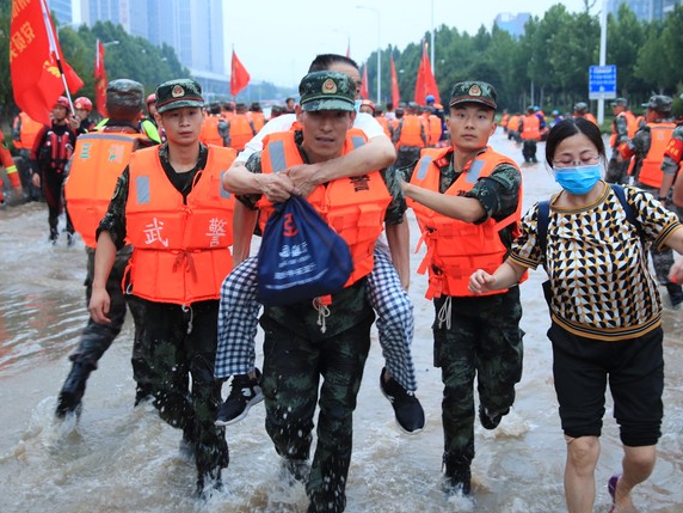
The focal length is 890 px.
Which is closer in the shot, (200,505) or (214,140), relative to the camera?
(200,505)

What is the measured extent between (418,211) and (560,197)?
0.86 meters

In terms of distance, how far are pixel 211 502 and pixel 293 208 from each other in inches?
68.7

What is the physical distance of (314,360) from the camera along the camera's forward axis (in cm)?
396

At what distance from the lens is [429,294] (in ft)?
15.0

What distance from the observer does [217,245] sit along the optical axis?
4456 mm

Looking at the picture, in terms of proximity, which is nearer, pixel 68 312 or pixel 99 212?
pixel 99 212

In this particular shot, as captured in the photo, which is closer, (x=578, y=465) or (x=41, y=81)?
(x=578, y=465)

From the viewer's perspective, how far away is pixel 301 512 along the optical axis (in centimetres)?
448

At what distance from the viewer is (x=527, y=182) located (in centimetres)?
2162

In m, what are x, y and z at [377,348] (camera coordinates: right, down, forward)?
(0.32, 0.81, 7.89)

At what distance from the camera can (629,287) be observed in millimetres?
3695

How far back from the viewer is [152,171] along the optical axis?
4.43 meters

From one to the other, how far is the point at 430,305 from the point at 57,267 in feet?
16.9

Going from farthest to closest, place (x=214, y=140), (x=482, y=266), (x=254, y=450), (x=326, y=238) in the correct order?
1. (x=214, y=140)
2. (x=254, y=450)
3. (x=482, y=266)
4. (x=326, y=238)

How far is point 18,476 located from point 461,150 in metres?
3.04

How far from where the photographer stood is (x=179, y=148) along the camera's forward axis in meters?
4.48

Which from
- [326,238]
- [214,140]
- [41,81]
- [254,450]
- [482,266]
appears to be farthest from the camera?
[214,140]

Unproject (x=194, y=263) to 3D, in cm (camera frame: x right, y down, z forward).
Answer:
(-72, 4, 438)

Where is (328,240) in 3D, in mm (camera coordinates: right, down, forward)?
(-50, -63, 3637)

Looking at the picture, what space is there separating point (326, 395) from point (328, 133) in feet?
3.78

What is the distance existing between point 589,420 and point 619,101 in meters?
15.0

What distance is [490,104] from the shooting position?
176 inches
